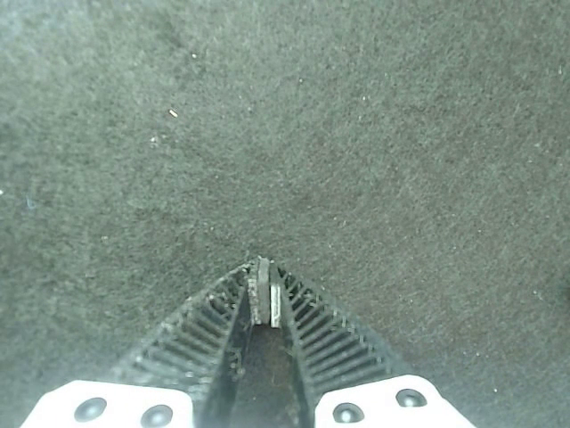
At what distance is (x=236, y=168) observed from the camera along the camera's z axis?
13.9cm

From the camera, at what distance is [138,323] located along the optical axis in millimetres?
140

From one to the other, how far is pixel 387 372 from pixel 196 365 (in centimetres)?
4.1

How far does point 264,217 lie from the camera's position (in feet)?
0.468

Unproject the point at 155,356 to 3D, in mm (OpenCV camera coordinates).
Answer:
(-27, 32, 89)

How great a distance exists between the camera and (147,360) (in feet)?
0.288

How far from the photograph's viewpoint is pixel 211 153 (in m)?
0.138

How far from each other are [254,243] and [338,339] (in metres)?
0.057

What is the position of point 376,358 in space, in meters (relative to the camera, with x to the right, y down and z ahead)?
(0.021, 0.033, 0.089)

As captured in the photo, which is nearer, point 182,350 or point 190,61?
point 182,350

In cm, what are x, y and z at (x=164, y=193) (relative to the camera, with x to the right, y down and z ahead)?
(-3.9, -0.5, 13.7)

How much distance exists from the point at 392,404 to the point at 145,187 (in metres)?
0.100

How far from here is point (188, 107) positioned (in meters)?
0.135

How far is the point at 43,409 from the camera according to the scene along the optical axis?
7.2 cm

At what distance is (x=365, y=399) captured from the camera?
75mm

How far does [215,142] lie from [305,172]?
3.2 centimetres

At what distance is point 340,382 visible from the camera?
0.083 metres

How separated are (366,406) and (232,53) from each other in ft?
0.361
